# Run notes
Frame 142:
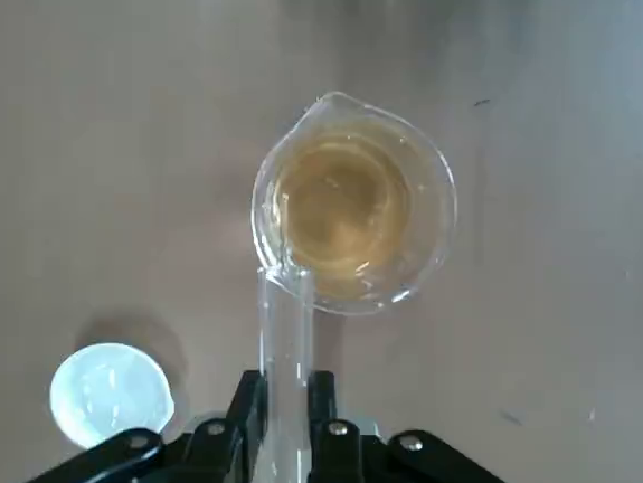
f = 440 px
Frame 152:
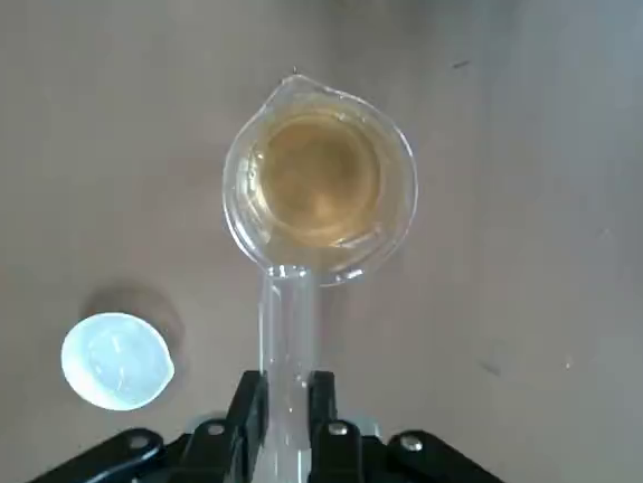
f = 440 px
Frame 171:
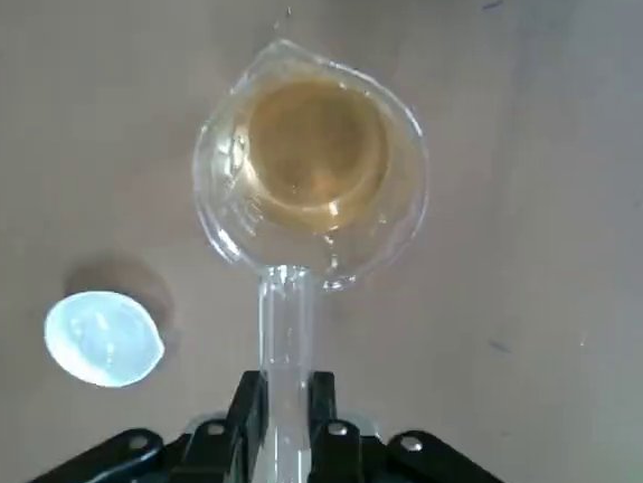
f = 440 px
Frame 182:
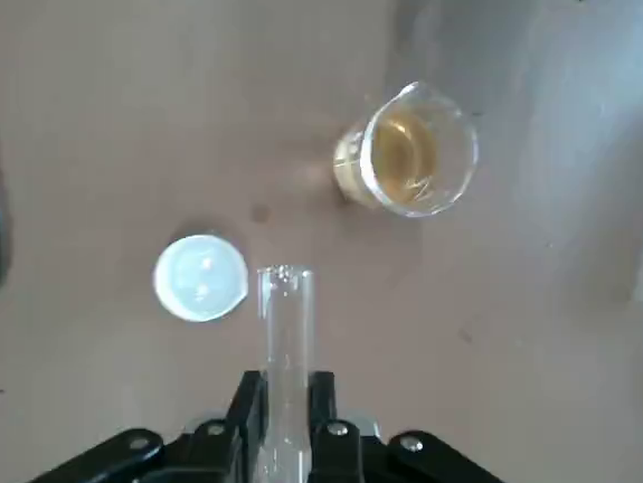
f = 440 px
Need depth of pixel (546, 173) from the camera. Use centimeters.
about 41.2 cm
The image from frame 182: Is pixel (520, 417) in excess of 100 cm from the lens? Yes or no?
no
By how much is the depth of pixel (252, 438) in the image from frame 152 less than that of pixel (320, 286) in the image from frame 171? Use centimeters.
13.8 cm
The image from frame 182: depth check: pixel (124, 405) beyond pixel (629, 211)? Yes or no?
no
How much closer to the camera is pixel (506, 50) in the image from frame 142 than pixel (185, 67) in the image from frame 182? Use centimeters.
7.3 cm
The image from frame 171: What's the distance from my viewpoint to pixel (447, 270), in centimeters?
about 26.8 cm
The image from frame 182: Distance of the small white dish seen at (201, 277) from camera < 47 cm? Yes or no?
yes
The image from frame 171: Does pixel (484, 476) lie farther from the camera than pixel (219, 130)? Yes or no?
no
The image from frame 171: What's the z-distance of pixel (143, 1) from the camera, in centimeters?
about 20.2 cm
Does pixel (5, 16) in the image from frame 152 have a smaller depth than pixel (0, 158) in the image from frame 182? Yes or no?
yes
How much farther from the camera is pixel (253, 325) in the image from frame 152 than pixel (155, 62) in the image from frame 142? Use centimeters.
5.0 cm
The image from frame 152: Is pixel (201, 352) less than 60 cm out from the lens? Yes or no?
yes
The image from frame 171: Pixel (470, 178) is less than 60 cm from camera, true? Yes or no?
yes
